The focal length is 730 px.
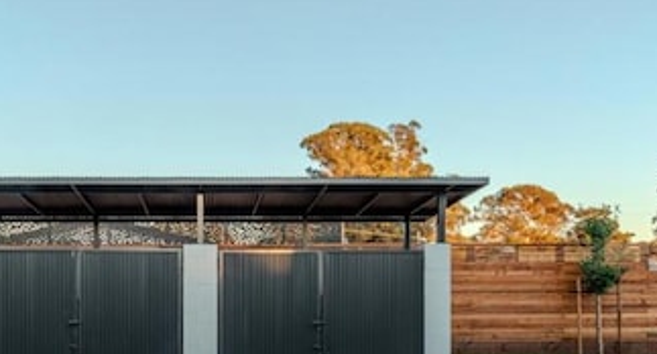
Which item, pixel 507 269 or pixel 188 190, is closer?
pixel 188 190

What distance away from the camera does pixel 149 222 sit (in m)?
15.3

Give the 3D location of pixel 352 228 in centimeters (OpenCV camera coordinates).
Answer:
(92, 213, 2999)

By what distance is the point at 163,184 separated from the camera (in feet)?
36.2

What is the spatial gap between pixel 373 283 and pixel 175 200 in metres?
3.73

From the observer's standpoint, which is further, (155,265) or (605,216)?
(605,216)

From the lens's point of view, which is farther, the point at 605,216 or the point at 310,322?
the point at 605,216

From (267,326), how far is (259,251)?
1211 mm

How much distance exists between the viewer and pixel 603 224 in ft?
51.5

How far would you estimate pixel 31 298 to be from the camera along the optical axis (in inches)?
432

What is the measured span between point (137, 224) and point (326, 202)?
16.1 ft

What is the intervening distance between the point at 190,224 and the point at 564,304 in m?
8.23

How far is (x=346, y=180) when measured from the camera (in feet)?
36.8

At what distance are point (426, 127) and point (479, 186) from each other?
23.0 meters

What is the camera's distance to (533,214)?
43.1 meters

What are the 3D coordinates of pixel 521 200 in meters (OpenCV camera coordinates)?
(10.69, 1.38, 43.29)

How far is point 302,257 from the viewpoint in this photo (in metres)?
11.8

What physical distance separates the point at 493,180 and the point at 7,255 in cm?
774

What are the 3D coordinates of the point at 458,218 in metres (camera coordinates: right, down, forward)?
(6.71, 2.25, 39.91)

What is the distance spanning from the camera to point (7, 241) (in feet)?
55.6

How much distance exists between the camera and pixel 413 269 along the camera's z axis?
12.0 m
